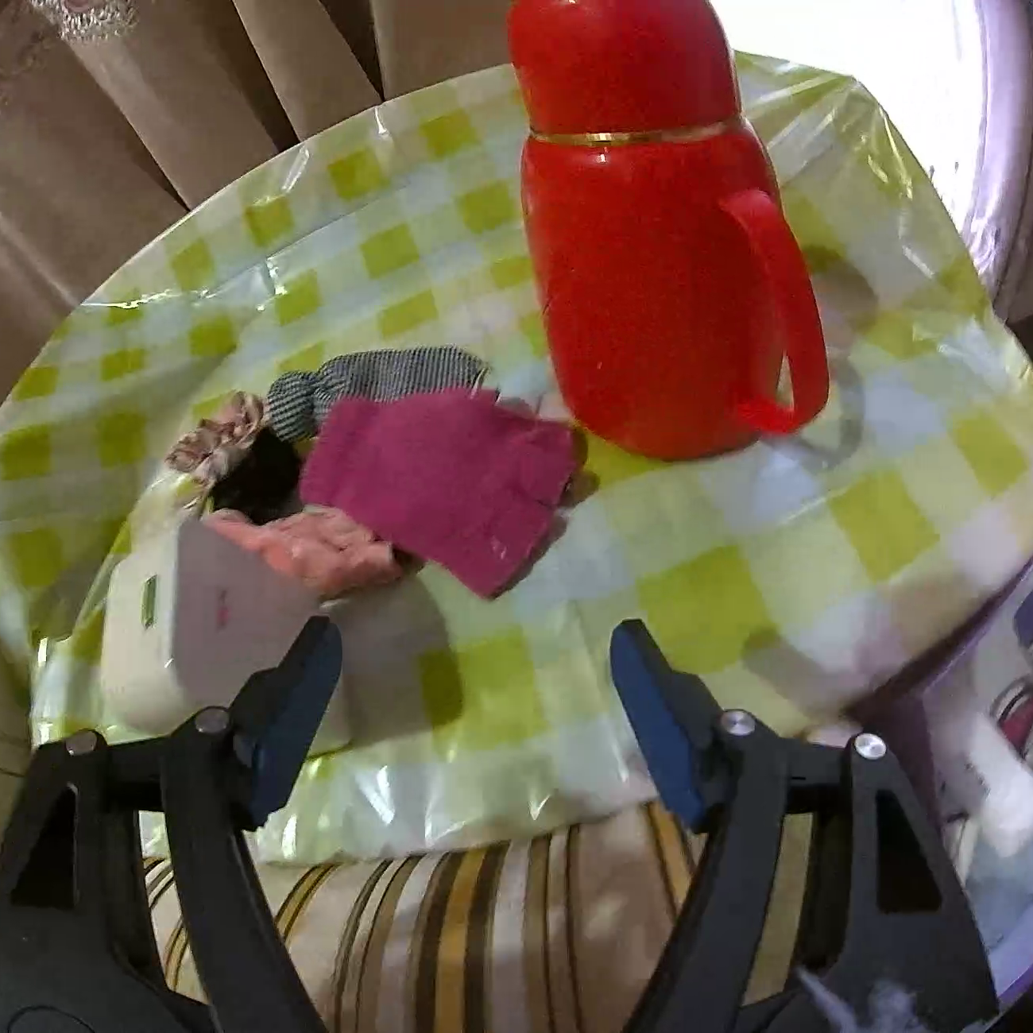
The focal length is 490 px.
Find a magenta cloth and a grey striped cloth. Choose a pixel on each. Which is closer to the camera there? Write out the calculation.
Magenta cloth: at (446, 485), depth ≈ 25.0 cm
Grey striped cloth: at (374, 381), depth ≈ 32.1 cm
Compare the depths: 25.0 < 32.1
Closer to the camera: magenta cloth
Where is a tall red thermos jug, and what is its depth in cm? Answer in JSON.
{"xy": [652, 237], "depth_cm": 15.2}
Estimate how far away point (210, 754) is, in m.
0.06
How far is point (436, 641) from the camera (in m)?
0.23
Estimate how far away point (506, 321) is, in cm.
35.7
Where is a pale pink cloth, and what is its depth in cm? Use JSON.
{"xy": [327, 547], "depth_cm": 24.8}
